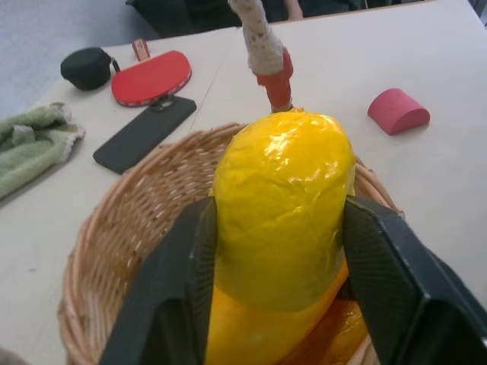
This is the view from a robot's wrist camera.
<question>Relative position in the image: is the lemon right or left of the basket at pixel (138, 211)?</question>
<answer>right</answer>
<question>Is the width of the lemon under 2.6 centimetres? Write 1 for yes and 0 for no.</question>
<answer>0</answer>
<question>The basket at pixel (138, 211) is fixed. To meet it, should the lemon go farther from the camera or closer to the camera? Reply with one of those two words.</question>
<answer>farther</answer>
